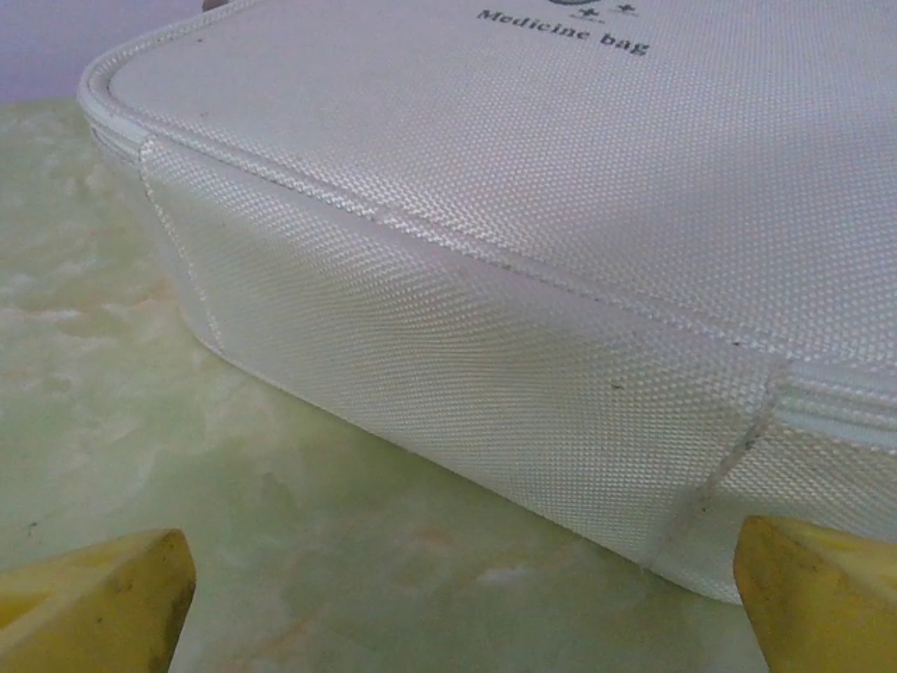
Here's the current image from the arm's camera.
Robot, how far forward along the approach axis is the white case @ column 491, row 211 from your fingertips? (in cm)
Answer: 4.4 cm
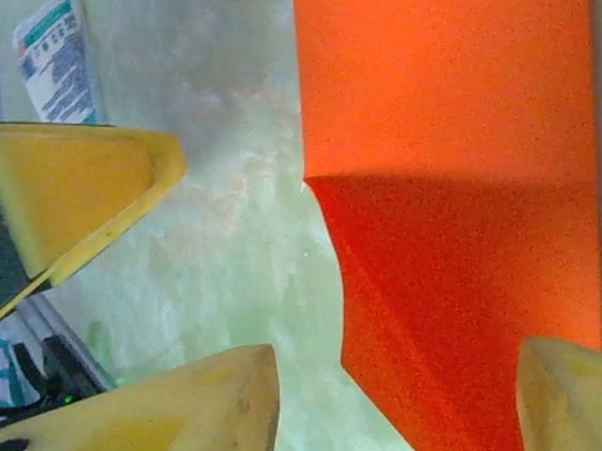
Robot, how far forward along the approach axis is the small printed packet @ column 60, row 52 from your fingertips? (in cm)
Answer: 26.8 cm
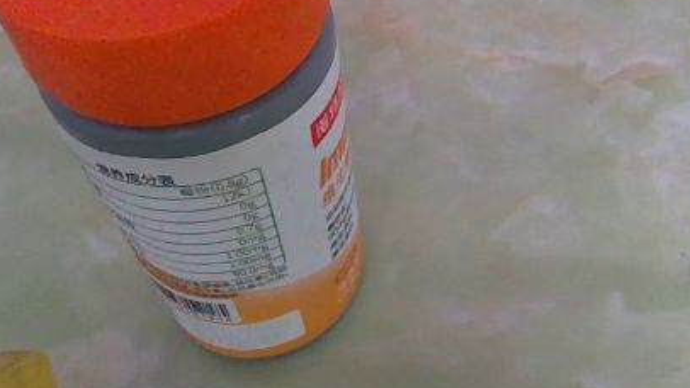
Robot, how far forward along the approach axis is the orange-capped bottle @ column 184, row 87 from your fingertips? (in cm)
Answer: 1.8 cm
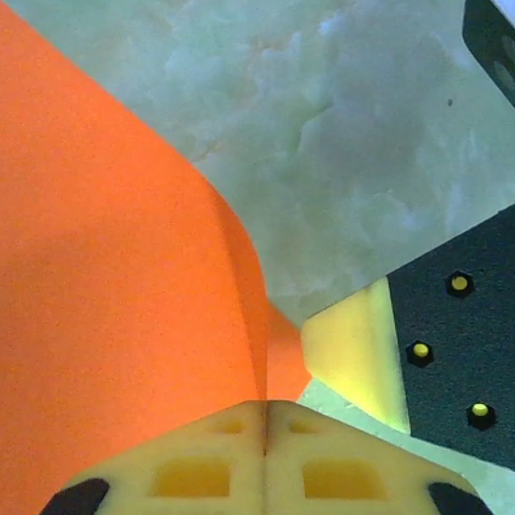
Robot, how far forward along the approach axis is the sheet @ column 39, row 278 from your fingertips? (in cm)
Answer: 3.7 cm
